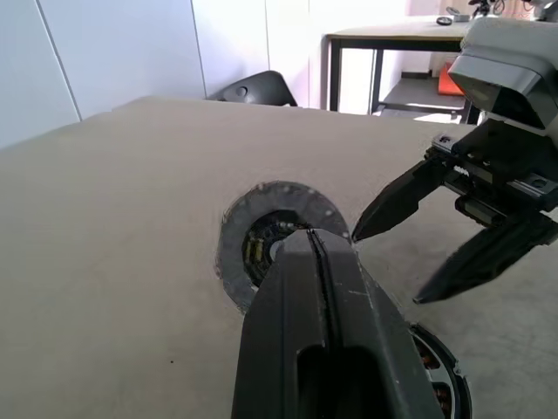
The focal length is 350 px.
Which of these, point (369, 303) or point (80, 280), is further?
point (80, 280)

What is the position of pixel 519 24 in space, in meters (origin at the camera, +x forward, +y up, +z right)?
(0.140, 0.078, 0.099)

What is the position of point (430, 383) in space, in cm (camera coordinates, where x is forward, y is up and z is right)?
(5.8, -2.9, 2.6)

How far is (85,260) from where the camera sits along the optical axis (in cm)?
29.0

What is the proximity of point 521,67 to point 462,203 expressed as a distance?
97 millimetres

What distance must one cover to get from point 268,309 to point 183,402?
149mm

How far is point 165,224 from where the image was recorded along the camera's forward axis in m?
0.329

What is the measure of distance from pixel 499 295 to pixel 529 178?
0.097 meters

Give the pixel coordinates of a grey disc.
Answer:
[277,237]

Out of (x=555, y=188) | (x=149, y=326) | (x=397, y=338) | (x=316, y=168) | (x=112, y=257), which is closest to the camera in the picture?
(x=397, y=338)

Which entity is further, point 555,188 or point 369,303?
point 555,188

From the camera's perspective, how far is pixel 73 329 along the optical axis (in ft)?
0.751

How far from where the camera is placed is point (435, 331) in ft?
0.694

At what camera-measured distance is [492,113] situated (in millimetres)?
181

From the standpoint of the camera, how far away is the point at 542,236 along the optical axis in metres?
0.173

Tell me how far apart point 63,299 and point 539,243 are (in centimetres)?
30.7

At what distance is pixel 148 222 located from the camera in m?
0.335

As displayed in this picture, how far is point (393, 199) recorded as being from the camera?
222 millimetres
